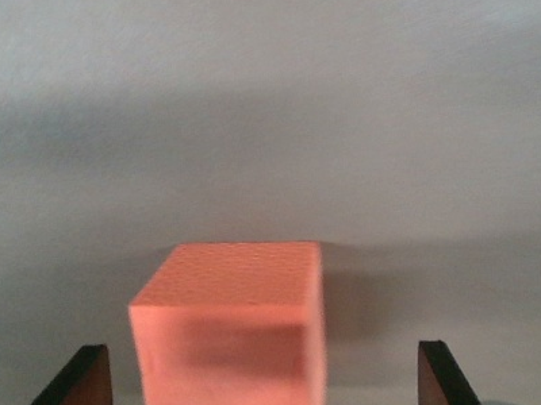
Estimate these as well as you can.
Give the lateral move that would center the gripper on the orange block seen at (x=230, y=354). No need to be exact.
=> left 1 centimetre
